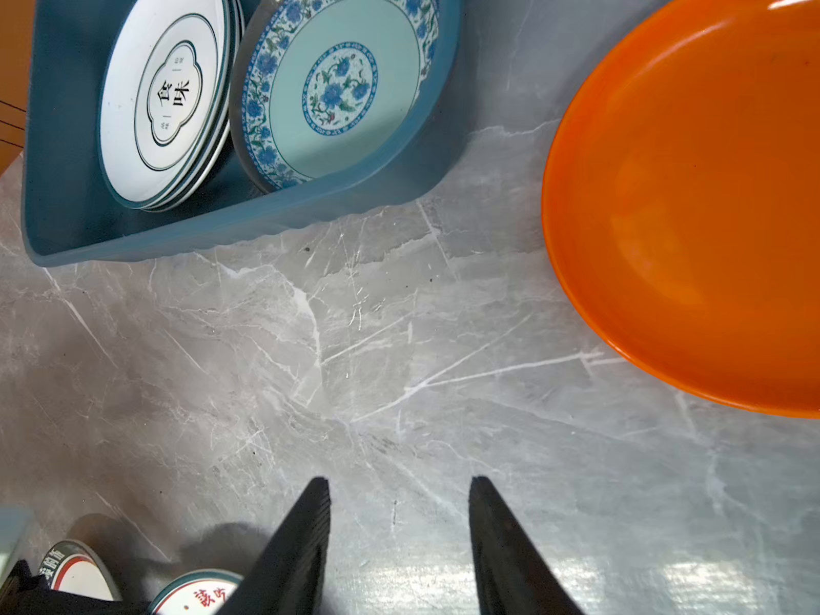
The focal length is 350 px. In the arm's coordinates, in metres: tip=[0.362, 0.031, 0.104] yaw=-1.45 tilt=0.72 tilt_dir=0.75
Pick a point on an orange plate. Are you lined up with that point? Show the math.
Orange plate: at (726, 212)
Spot straight below the gripper: (477, 419)
Gap right in the picture ≈ 0.101 m
Gap up in the picture ≈ 0.084 m
Picture right, in the arm's axes = (cos(yaw), sin(yaw)) = (cos(-1.45), sin(-1.45)) = (0.121, -0.993)
Picture up, in the arm's axes = (-sin(yaw), cos(yaw)) = (0.993, 0.121)
Move = gap right * picture right + gap up * picture up = 0.101 * (0.121, -0.993) + 0.084 * (0.993, 0.121) = (0.096, -0.090) m
Target = tip + move = (0.362, 0.031) + (0.096, -0.090) = (0.458, -0.059) m
Length of the move = sqrt(0.096^2 + (-0.090)^2) = 0.132 m
Lined up (within 0.02 m)? 0.132 >= 0.02, so no
